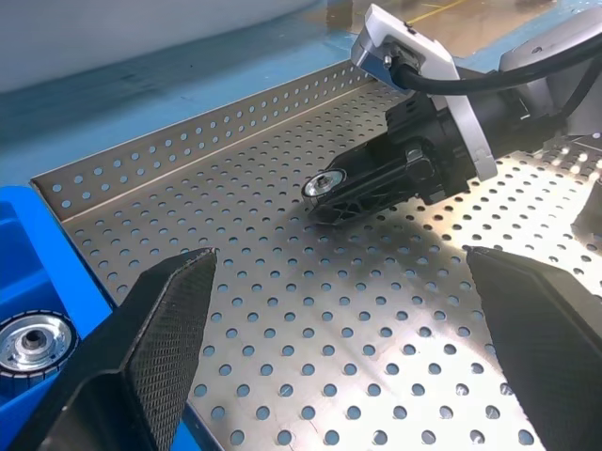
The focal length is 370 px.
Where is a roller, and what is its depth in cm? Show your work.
Pixel: (324, 181)
Edge pixels: (303, 196), (342, 170)
Apparent span = √((342 - 303)² + (196 - 170)²) = 47 px
Actual span ≈ 3.3 cm
Distance = focal length · actual span / apparent span = 370 · 3.3 / 47 = 26.0 cm
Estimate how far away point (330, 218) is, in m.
0.25
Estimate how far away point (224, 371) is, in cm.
18.8
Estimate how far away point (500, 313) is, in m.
0.09
